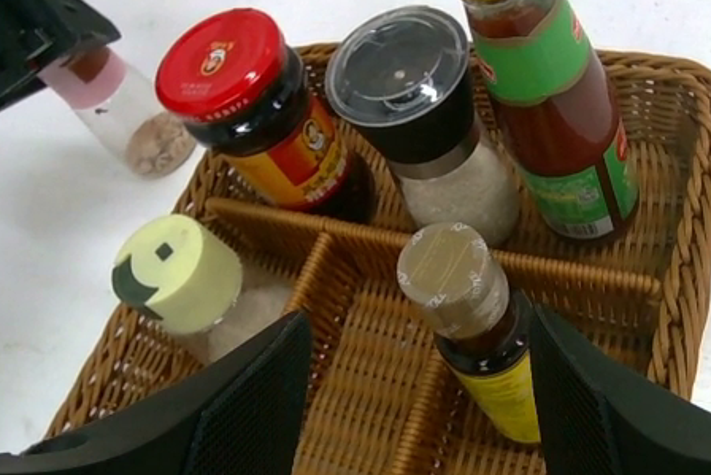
How much more must the gripper move forward for its fingers to be level with the red-lidded jar at (230, 78)? (Unit: metres) 0.156 m
Tool tip moves 0.04 m along its heading. Still short of the pale gold lid at (448, 272) afterwards? nope
In image terms, is the red-lidded jar at (230, 78) left of the end effector? yep
